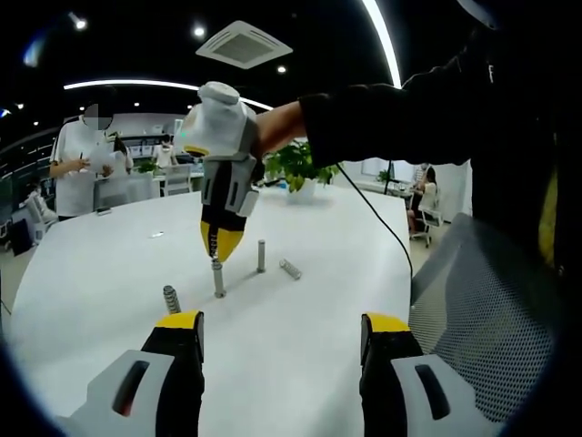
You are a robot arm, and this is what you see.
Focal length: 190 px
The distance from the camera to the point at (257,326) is 211mm.
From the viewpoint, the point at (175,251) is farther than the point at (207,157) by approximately 158mm.
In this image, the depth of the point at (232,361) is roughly 156mm.
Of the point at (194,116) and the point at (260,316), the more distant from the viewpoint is the point at (260,316).
